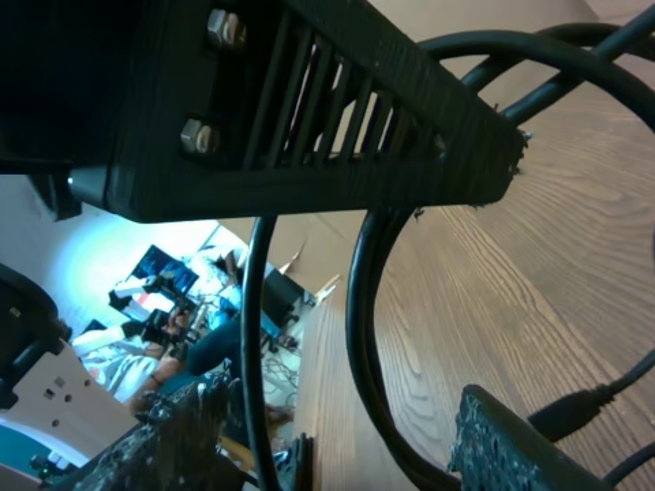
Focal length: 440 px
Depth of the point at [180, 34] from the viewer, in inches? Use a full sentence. The camera is separated from the point at [180, 34] by 3.2 inches.
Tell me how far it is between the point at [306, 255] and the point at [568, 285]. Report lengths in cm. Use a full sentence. As the crow flies, the point at [306, 255] to the point at [568, 285] is 60.0 centimetres.
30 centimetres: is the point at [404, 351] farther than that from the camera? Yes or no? yes
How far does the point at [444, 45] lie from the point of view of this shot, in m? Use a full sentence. The point at [444, 45] sits 0.094 metres from the camera.
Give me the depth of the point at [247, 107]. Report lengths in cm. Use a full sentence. The point at [247, 107] sits 9.1 centimetres from the camera.
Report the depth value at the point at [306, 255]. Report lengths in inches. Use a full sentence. The camera is separated from the point at [306, 255] by 37.2 inches.
